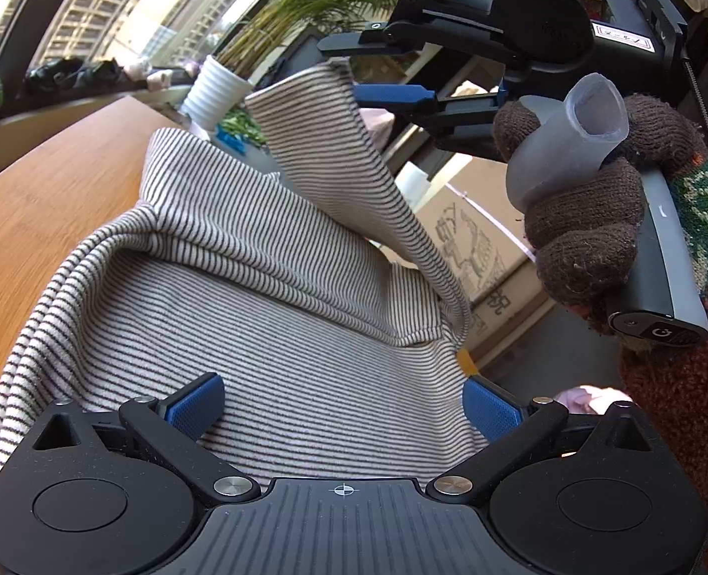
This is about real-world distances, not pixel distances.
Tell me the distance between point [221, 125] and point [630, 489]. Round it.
Straight line: 265 cm.
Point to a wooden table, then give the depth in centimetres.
[42, 217], 14 cm
